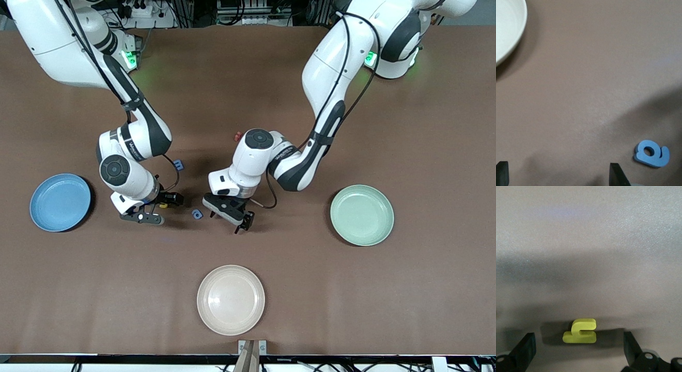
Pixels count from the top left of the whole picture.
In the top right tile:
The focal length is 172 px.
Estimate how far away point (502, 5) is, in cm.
24.5
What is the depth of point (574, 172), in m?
0.172
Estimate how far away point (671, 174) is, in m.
0.176
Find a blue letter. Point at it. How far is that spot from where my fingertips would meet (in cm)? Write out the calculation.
Where the fingertips would meet: at (559, 171), depth ≈ 16.4 cm
Blue letter: at (652, 153), depth ≈ 17.9 cm
Forward = object depth − fingertip depth = 17.9 − 16.4 = 1.5 cm
Right of the fingertips ≈ 9.7 cm
Down from the fingertips ≈ -1.3 cm
Straight-line distance = √(forward² + right² + down²) = √(1.5² + 9.7² + (-1.3)²) = 9.9 cm
